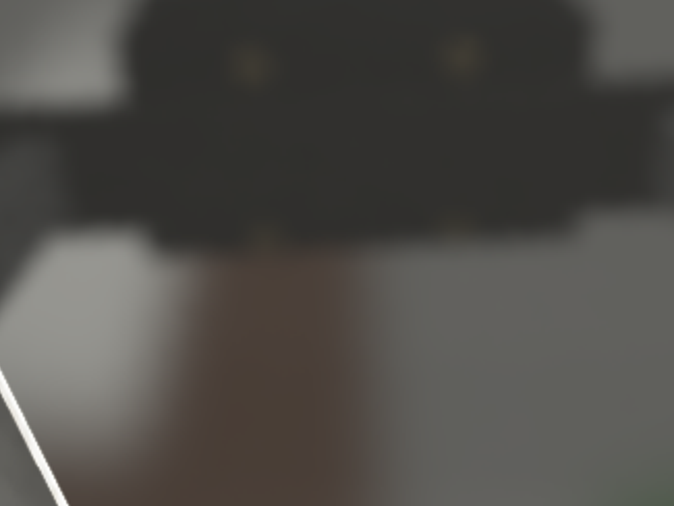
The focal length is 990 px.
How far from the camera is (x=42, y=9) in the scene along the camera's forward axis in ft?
0.264

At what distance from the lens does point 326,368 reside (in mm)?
99

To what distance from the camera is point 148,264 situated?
0.093 meters

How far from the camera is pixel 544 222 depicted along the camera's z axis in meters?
0.091

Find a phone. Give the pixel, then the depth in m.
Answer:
(324, 187), 0.089 m
